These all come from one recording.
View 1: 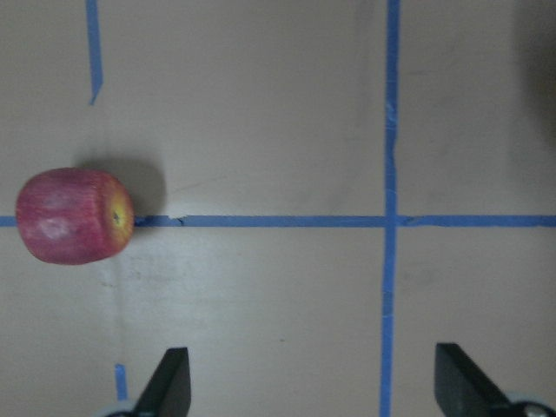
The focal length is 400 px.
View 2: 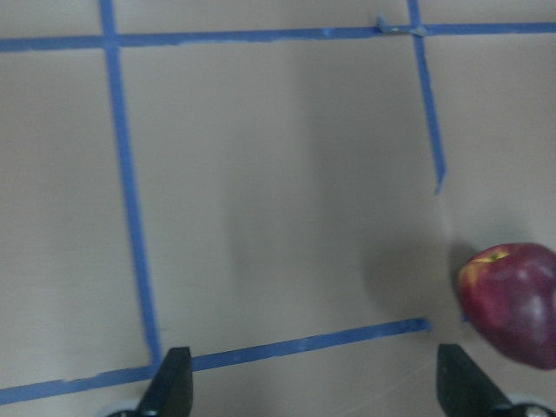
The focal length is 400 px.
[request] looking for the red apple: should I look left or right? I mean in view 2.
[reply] right
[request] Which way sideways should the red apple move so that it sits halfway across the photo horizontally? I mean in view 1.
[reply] right
